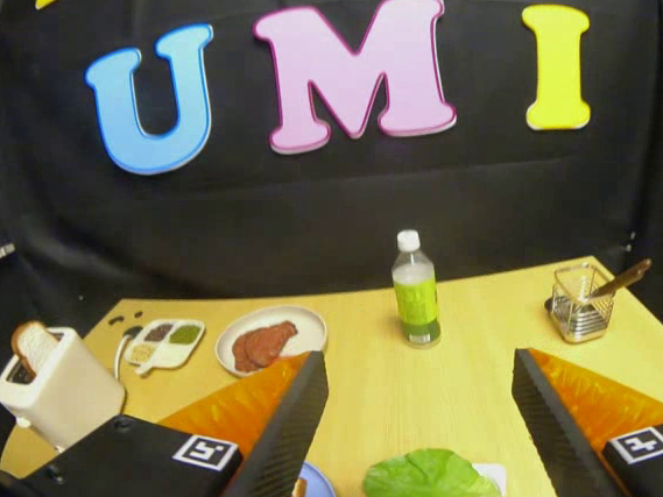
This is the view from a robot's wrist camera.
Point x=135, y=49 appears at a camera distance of 63 centimetres.
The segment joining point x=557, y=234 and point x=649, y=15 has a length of 68 centimetres.
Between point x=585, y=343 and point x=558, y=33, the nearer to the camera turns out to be point x=585, y=343.
